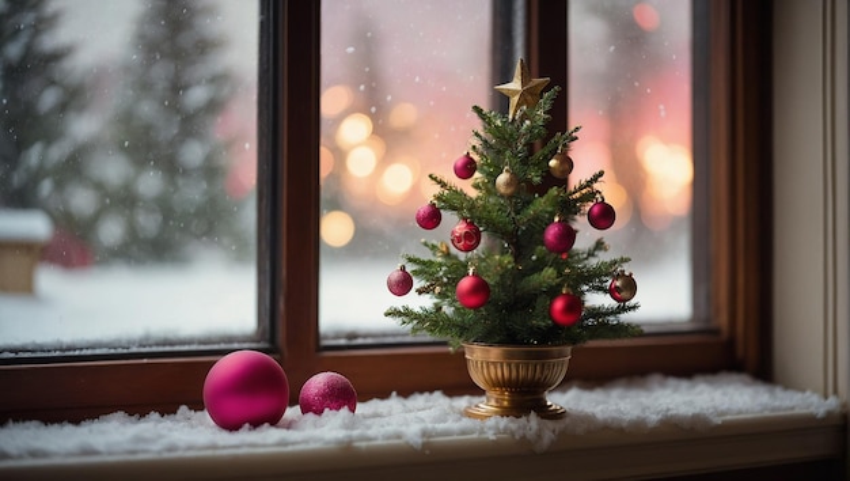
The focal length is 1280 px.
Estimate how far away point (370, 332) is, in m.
1.358
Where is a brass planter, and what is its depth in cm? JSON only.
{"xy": [516, 378], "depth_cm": 120.7}
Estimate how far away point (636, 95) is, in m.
1.500
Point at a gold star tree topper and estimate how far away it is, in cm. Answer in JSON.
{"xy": [523, 88], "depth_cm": 124.1}
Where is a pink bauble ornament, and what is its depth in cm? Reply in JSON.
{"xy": [246, 390], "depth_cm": 114.4}
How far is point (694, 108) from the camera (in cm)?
153.5
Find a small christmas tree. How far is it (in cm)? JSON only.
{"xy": [516, 239], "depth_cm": 123.1}
